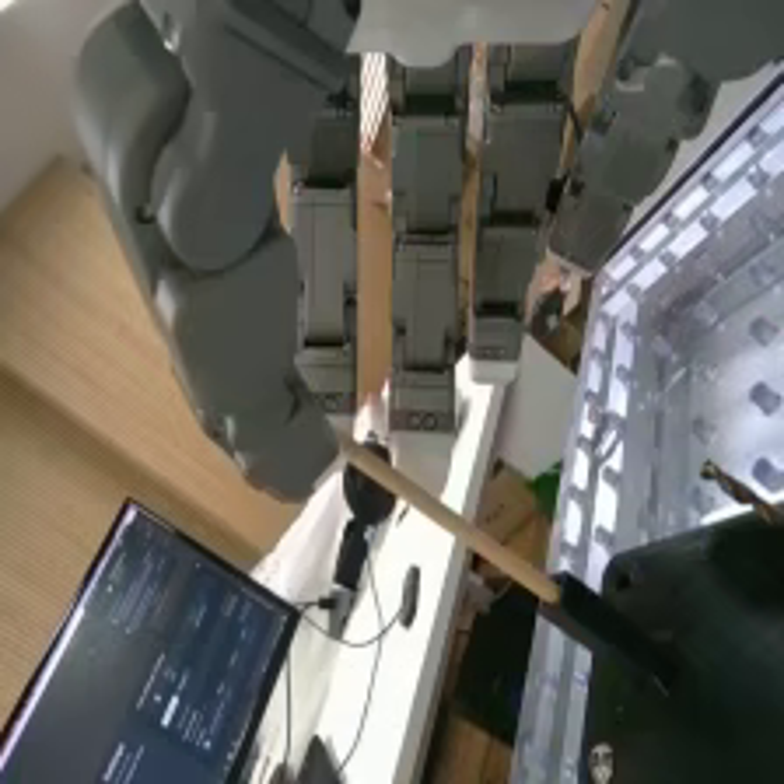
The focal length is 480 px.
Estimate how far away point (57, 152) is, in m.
2.478
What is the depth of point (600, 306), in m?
0.316
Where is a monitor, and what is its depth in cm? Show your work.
Pixel: (166, 666)
Opposite edges: (57, 637), (251, 741)
Size in pixels = sqrt((251 - 57)^2 + (741 - 637)^2) = 220 px
Actual size: about 31.8 cm
Depth = focal length * actual size / size in pixels = 480 * 31.8 / 220 = 69.4 cm
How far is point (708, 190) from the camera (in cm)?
25.4
